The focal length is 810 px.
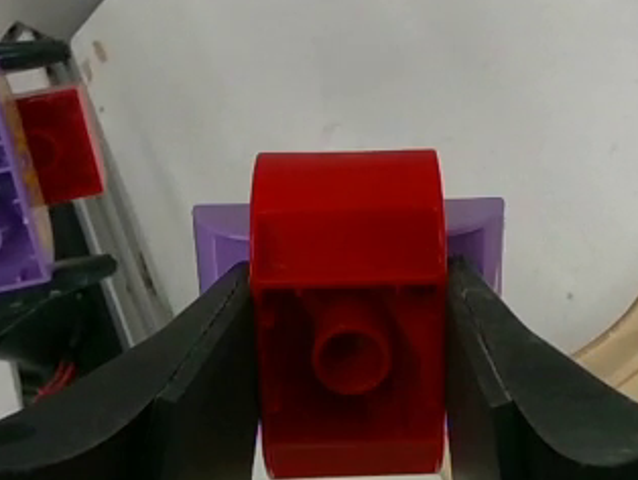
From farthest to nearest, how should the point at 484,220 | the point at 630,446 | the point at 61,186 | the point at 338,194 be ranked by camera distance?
the point at 61,186 > the point at 484,220 > the point at 338,194 > the point at 630,446

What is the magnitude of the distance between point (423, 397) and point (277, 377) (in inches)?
0.96

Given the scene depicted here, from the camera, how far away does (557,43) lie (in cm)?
39.5

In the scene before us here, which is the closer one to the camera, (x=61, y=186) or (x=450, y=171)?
(x=61, y=186)

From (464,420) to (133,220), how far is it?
501 mm

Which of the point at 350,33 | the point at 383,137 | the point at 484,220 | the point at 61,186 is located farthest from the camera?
the point at 350,33

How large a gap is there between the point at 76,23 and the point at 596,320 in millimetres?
611

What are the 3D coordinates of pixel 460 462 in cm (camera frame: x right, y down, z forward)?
(1.9, 3.0, 11.0)

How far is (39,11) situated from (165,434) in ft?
2.479

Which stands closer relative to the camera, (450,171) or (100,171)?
(100,171)

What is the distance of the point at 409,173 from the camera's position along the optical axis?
13.4 cm

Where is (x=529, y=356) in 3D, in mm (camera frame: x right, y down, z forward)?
(25, 14, 95)

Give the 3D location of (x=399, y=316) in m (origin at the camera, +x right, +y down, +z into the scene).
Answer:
(0.013, 0.012, 0.132)

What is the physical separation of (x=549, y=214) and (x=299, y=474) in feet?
0.873

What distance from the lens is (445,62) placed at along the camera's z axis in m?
0.437

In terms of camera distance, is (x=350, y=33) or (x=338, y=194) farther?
(x=350, y=33)

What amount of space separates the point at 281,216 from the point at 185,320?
0.084 feet

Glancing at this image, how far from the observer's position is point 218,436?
0.106m

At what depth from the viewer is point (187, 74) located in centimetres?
58.1

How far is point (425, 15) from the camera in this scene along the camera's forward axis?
45.4 cm

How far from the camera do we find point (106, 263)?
0.236 m

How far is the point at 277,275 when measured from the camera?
12.9cm

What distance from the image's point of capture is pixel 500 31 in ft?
1.373
